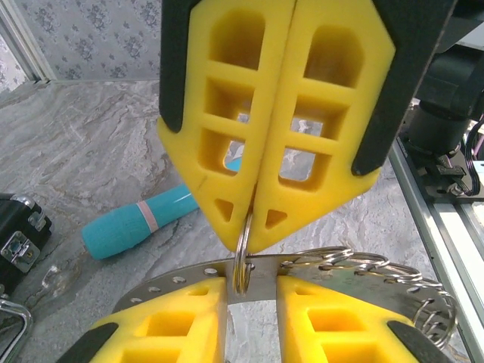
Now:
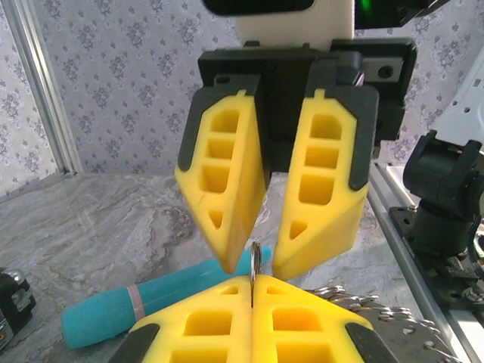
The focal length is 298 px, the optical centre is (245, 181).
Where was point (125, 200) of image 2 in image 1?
[112, 111]
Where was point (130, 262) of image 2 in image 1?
[132, 176]
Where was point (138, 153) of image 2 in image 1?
[115, 54]
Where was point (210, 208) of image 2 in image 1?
moved
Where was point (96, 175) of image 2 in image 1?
[73, 83]
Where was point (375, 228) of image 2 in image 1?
hidden
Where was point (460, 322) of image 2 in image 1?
[441, 213]
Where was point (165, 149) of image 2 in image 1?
[144, 47]
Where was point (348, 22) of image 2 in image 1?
out of view
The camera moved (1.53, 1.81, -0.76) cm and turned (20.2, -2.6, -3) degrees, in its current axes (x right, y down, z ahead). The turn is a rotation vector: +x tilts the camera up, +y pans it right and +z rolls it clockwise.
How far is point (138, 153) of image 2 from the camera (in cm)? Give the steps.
Same point in image 1: (115, 54)
Lens distortion: small
With the camera's turn undone = (115, 54) rotated by (-20.2, 2.6, 3) degrees = (144, 162)
Parallax in y = 162 - 153 = 9 px, too small to triangulate
Depth ~ 75.6 cm
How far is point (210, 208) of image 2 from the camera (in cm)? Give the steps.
Same point in image 1: it moved, so can't triangulate
Depth ~ 10.1 cm
